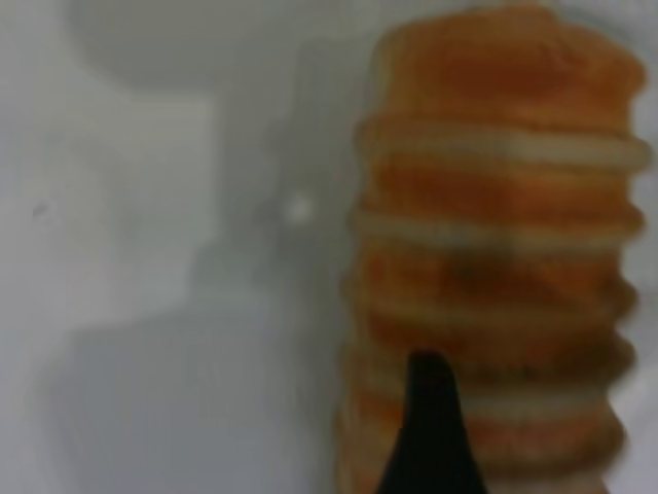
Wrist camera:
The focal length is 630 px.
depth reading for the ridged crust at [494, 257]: 118mm
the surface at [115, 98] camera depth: 154mm
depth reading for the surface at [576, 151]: 120mm
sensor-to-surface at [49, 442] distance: 170mm
